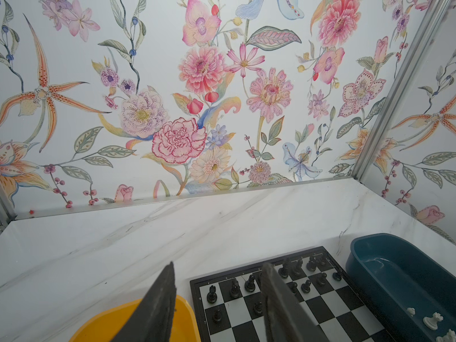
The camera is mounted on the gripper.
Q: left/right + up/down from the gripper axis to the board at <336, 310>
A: About 21.0 cm right and 27.7 cm down.
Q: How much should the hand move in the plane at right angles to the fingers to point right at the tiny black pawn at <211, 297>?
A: Jog 1.1 cm left and 25.1 cm down.
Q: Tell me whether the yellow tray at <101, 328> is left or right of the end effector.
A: The answer is left.
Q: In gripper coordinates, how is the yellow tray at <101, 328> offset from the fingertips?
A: The gripper should go 16.1 cm left, 21.8 cm down and 8.4 cm forward.
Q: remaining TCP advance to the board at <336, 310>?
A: It's 13.2 cm.
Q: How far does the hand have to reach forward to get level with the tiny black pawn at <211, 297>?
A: Roughly 14.1 cm ahead of the tips.
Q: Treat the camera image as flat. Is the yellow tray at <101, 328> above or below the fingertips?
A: In the camera image, the yellow tray at <101, 328> is below the fingertips.
